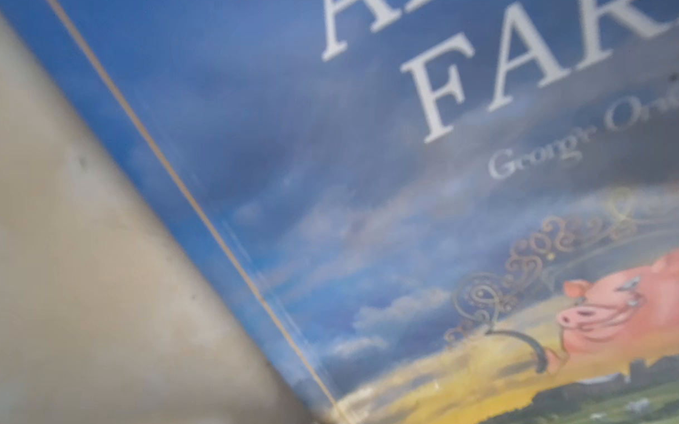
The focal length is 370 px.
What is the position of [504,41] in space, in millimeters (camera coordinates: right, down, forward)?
(24, -23, 58)

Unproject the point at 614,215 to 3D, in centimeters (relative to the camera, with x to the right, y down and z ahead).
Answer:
(5.2, 0.1, 7.7)

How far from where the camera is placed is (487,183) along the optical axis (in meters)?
0.068

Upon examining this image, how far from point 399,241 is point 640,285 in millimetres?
58

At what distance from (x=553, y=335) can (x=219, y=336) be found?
0.252 feet

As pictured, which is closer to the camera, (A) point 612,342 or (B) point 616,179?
(B) point 616,179

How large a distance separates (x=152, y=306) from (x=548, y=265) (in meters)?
0.079

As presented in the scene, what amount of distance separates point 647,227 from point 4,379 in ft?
0.391

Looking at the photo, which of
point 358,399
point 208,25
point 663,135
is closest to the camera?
point 208,25

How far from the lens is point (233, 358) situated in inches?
3.03

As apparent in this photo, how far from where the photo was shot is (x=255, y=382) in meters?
0.081

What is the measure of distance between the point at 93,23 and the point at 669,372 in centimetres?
14.9

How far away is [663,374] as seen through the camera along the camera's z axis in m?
0.109

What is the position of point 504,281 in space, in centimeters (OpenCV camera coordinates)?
(3.4, 1.4, 8.2)

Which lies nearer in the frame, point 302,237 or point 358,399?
point 302,237

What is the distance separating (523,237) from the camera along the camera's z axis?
76 millimetres

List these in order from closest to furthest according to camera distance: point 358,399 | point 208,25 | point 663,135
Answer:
point 208,25 < point 663,135 < point 358,399

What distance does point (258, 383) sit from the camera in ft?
0.269

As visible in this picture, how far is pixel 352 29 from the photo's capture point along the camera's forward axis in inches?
2.06

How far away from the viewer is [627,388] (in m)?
0.109

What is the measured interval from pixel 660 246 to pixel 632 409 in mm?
61

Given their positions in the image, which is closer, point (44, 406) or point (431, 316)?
point (44, 406)

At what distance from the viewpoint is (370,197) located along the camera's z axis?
2.55 inches
